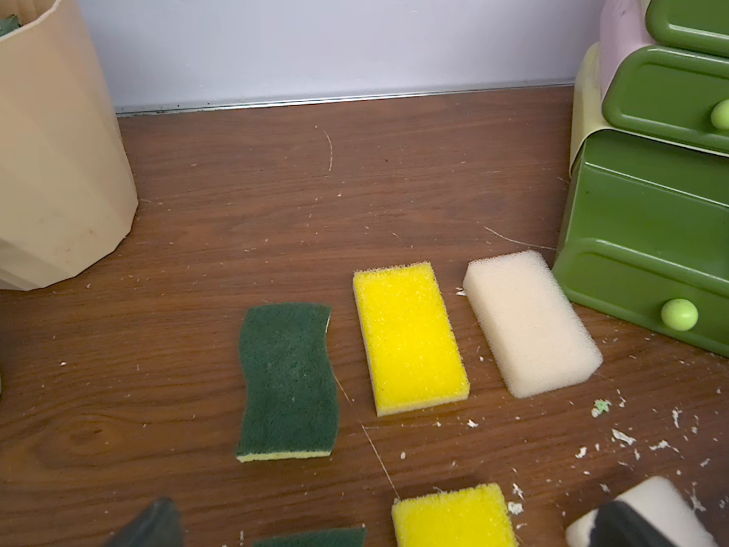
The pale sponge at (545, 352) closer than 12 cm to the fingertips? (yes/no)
No
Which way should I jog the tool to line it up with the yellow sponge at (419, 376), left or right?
Right
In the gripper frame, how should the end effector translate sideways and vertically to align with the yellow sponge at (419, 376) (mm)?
Right 27 mm / down 125 mm
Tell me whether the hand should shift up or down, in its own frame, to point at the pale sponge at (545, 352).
Down
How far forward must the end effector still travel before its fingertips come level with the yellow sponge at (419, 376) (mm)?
185 mm
